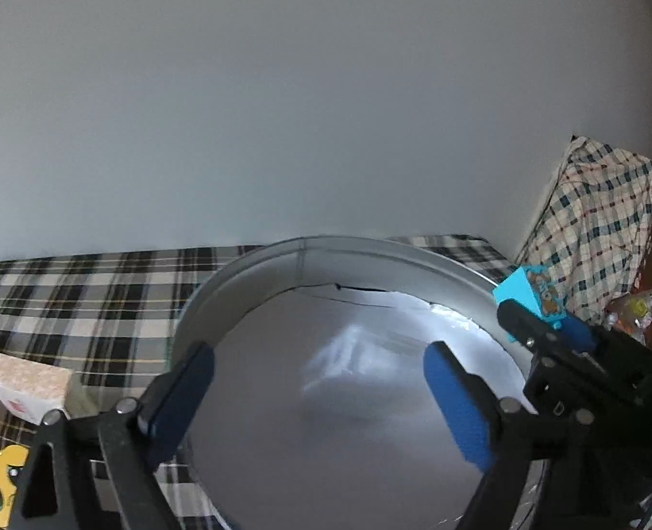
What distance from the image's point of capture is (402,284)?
0.277 meters

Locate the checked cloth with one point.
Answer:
(61, 298)

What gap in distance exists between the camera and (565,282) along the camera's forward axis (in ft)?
1.613

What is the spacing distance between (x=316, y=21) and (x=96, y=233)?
32.4 cm

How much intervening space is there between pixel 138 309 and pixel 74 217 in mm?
145

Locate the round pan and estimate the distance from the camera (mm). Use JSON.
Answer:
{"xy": [254, 269], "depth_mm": 211}

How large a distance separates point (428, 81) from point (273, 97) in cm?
19.4

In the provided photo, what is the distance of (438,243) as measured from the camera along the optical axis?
0.440 metres

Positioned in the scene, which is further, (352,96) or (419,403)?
(352,96)

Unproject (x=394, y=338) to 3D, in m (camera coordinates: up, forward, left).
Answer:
(-0.062, 0.240, -0.058)

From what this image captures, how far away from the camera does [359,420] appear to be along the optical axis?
170mm

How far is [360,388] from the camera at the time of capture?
19.1 centimetres

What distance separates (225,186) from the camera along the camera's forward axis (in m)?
0.289

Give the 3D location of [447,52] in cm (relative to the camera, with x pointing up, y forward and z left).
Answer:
(26.9, 28.0, -15.6)

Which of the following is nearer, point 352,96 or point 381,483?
point 381,483

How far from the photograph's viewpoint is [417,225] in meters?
0.424

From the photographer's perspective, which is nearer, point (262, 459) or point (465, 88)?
point (262, 459)

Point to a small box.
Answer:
(28, 387)

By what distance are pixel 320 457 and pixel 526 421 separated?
4.74 inches

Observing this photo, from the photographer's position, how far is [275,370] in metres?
0.190
